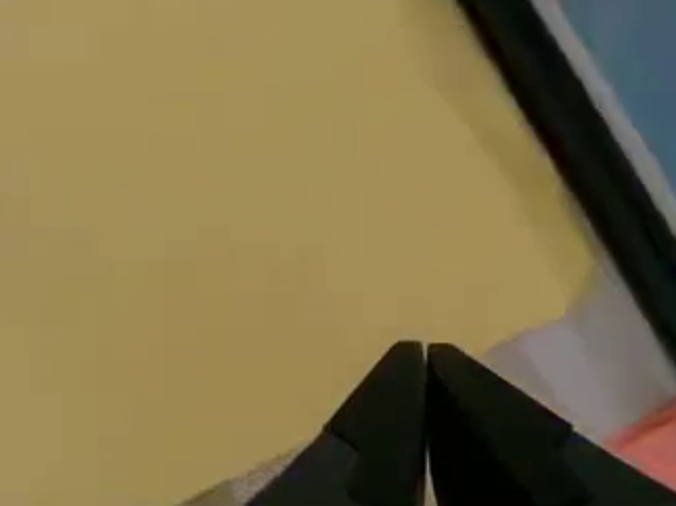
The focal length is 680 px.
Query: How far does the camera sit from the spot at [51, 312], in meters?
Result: 0.260 m
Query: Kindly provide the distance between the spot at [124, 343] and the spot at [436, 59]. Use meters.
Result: 0.175 m
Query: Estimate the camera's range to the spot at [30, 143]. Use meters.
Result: 0.274 m
